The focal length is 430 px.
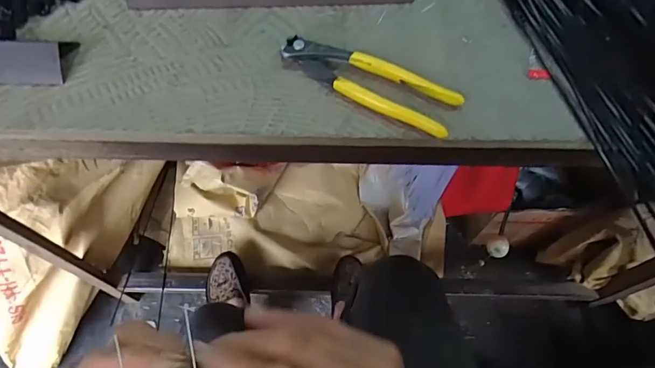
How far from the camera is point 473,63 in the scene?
411 millimetres

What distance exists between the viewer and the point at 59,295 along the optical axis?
91.0 centimetres

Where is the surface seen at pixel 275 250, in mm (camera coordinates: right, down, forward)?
(-122, 157, 1019)

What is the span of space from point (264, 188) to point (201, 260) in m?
0.235

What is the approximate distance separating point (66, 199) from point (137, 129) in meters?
0.491

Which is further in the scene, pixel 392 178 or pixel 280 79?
pixel 392 178

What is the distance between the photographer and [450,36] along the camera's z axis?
42.7 centimetres

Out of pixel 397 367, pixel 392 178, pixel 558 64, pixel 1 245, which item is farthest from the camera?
pixel 392 178

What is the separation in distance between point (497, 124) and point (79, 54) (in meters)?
0.385

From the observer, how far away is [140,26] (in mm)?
420

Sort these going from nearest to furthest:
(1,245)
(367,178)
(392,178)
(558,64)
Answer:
(558,64) → (1,245) → (392,178) → (367,178)

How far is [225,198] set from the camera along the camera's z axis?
3.315 feet

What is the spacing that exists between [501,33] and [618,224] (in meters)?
0.702

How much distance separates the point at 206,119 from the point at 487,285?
849 mm

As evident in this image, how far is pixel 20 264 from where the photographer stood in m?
0.793

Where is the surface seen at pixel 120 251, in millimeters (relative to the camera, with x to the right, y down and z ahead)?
(-476, 156, 997)

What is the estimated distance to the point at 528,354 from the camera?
106.1cm

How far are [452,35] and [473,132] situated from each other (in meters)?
0.116

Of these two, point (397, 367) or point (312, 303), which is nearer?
point (397, 367)

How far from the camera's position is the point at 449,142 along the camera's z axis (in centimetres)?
37.1

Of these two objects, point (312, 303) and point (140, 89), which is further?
point (312, 303)

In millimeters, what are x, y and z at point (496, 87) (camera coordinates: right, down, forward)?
(155, -89, 398)

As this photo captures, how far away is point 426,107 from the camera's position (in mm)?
382
